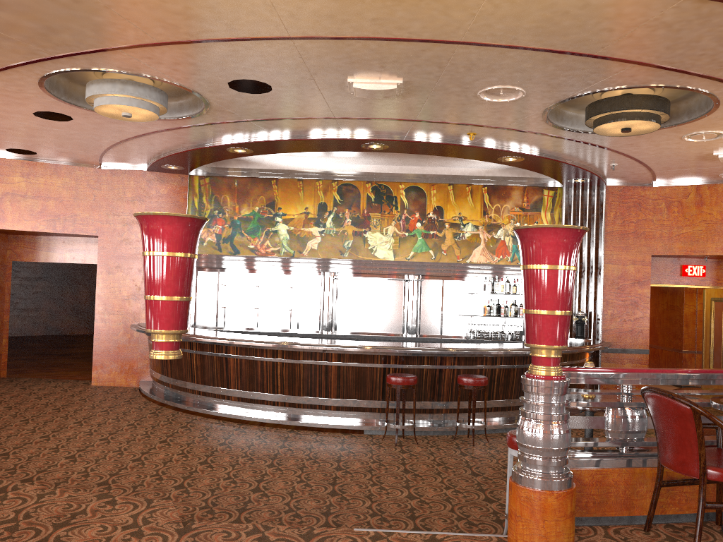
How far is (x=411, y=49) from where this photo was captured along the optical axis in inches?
196

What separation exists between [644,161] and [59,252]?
30.8 ft

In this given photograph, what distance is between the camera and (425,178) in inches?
410

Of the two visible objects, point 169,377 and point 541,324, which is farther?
point 169,377

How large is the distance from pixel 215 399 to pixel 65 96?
13.2 feet

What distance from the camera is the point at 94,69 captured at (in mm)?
5685

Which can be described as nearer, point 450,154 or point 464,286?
point 450,154

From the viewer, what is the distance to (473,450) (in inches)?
267

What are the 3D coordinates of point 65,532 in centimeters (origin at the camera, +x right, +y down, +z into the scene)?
(-148, 127, 314)

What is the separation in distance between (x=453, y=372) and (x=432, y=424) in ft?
2.24

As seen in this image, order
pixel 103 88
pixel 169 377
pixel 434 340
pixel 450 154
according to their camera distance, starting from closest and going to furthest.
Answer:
pixel 103 88
pixel 450 154
pixel 169 377
pixel 434 340

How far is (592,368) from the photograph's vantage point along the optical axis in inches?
142

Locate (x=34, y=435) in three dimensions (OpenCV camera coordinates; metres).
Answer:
(-3.51, 1.68, 6.73)

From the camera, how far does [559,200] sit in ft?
34.2

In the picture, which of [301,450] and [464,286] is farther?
[464,286]

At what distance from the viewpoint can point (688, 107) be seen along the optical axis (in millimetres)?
6592

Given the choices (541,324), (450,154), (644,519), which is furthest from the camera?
(450,154)

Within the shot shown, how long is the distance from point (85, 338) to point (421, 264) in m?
13.5

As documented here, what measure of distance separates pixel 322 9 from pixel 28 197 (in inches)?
293

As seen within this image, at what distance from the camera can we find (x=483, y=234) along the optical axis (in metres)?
10.4

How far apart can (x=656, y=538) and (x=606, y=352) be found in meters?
7.12

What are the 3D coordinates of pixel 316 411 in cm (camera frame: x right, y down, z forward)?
(-55, 160, 763)

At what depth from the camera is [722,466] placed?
3.14 metres
